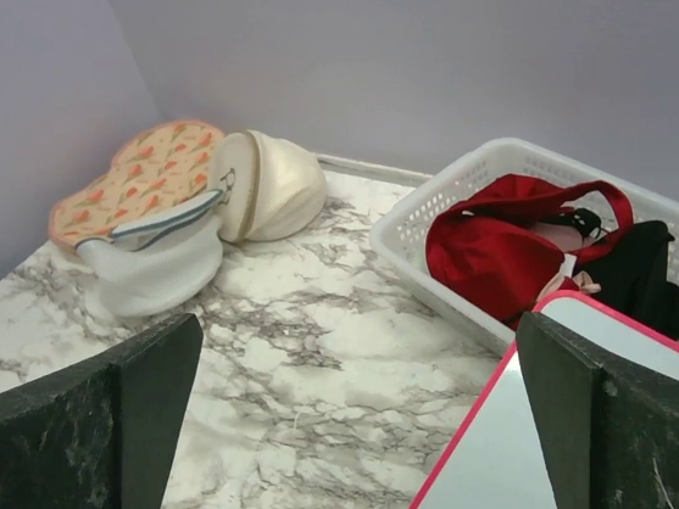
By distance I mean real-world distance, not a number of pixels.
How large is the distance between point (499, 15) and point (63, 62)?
0.670 m

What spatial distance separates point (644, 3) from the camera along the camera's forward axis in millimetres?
519

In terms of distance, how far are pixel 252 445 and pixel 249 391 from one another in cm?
6.5

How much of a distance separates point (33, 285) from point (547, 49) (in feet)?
2.501

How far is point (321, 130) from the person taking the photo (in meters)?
0.871

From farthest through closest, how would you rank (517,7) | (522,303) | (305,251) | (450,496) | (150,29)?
(150,29) → (305,251) → (517,7) → (522,303) → (450,496)

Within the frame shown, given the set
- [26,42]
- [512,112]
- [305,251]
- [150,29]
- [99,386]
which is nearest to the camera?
[99,386]

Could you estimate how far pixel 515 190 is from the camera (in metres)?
0.626

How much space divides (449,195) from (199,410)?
38.3 cm

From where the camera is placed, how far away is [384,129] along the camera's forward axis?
2.650 ft

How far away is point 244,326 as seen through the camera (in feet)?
2.185

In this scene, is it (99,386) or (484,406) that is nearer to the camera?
(99,386)

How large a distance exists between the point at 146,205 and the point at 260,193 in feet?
0.768

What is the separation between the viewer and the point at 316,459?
52.9 centimetres

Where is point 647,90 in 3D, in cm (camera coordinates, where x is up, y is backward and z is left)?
(18.8, -57.7, -35.3)

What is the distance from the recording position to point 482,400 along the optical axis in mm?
398

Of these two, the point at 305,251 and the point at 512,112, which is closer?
the point at 512,112

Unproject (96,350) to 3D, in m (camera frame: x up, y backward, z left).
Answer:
(-0.120, -0.682, 0.302)

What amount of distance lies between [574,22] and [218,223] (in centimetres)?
50.5

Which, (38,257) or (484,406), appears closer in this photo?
(484,406)

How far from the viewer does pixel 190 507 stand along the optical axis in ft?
1.701

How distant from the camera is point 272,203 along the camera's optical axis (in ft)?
2.351

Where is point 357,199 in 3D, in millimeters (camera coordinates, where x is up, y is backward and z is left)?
(84, -805, -29)
